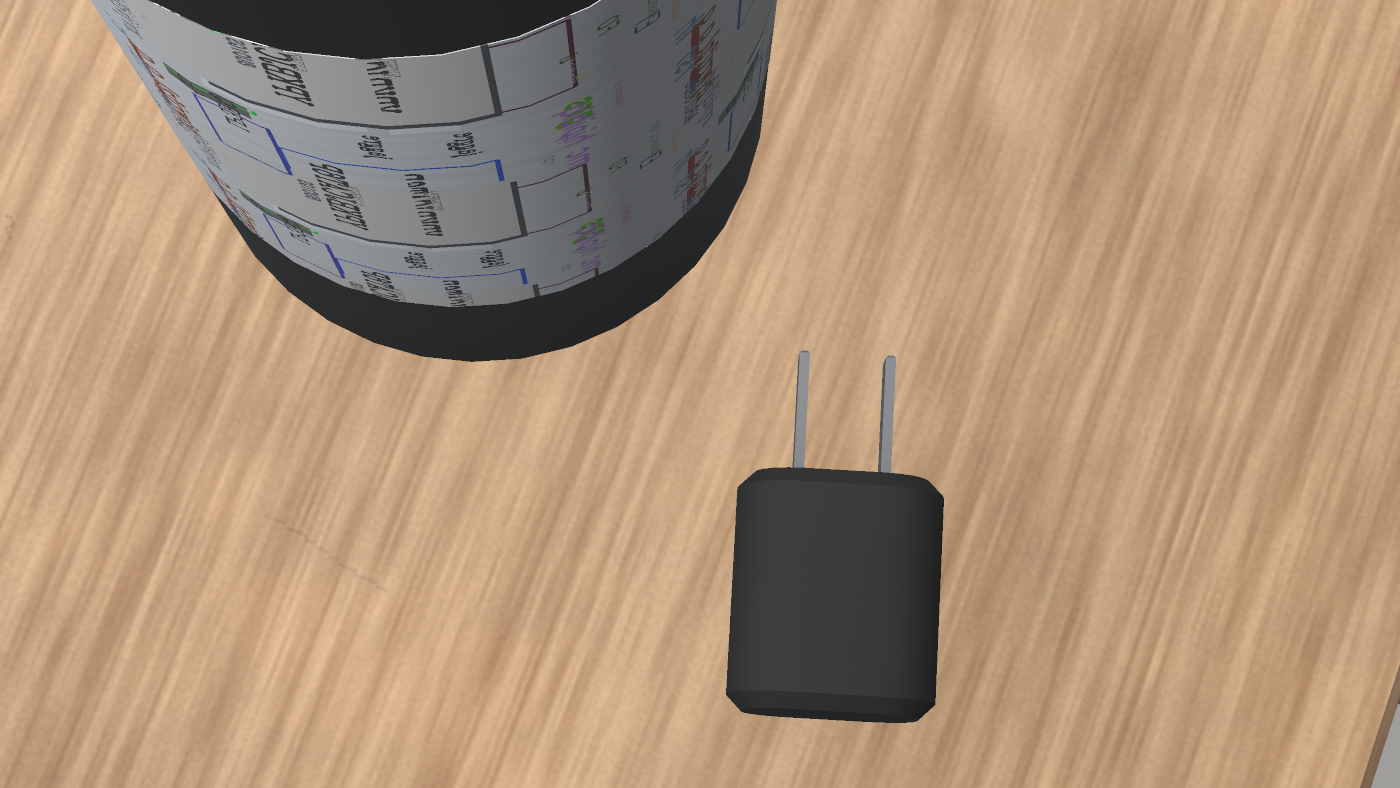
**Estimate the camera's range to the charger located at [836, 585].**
approximately 40.1 cm

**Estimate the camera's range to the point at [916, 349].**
approximately 43.0 cm

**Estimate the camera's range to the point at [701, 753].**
approximately 41.9 cm

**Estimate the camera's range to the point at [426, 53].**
approximately 27.6 cm

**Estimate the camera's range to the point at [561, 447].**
approximately 42.7 cm

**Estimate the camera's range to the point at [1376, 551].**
approximately 42.6 cm

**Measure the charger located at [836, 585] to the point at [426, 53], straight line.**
approximately 14.6 cm

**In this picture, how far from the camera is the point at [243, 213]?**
approximately 38.0 cm

